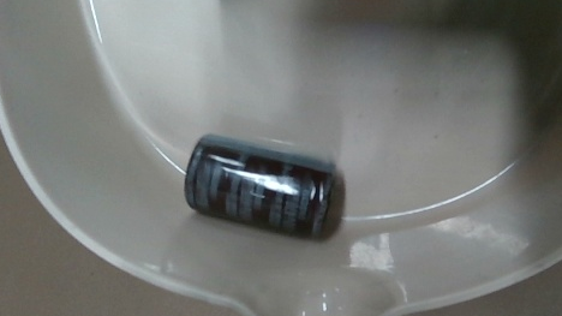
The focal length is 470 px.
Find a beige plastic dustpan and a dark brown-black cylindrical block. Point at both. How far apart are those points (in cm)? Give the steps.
Beige plastic dustpan: pixel (118, 132), depth ~ 19.2 cm
Dark brown-black cylindrical block: pixel (264, 186), depth ~ 18.6 cm
Gap in the image plane ~ 6.6 cm
Depth gap = 19.2 - 18.6 = 0.6 cm
Distance = sqrt(gap in the image plane**2 + depth gap**2) = sqrt(6.6**2 + 0.6**2) = 6.6 cm
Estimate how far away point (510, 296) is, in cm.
19.6
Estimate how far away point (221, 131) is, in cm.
20.2
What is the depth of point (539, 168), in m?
0.19
